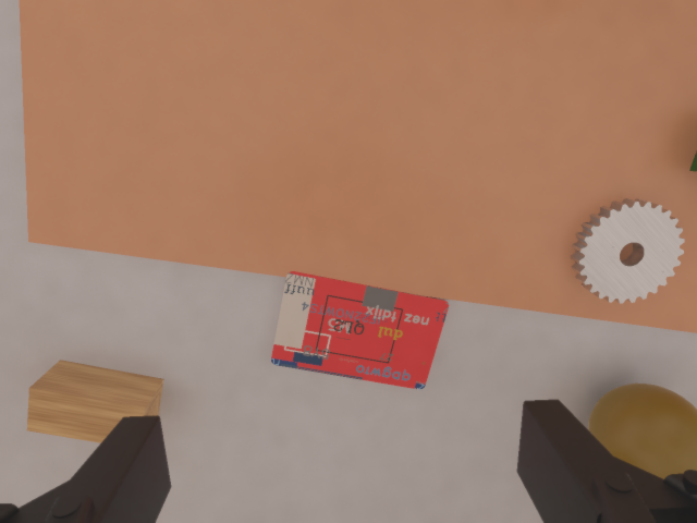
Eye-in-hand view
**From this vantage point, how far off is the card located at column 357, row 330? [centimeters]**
That's 24.9 centimeters.

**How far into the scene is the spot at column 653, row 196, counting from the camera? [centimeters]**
The camera is 23.4 centimeters from the spot at column 653, row 196.

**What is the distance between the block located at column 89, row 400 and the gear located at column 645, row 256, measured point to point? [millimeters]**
My estimate is 281 millimeters.

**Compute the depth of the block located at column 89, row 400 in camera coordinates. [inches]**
About 8.9 inches.

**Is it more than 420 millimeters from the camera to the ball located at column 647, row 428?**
nope

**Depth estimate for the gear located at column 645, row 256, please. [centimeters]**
I'd say 23.4 centimeters.

